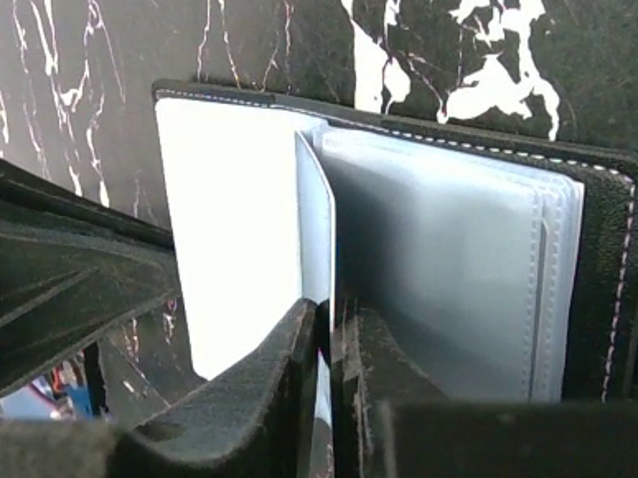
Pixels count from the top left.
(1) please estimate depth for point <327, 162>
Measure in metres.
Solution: About 0.15 metres.
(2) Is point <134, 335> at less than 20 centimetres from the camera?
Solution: No.
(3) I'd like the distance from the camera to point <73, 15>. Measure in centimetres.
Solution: About 26 centimetres.
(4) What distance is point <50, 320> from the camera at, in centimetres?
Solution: Close to 21 centimetres.
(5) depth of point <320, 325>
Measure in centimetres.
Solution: The depth is 15 centimetres.
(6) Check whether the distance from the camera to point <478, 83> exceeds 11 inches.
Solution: No.
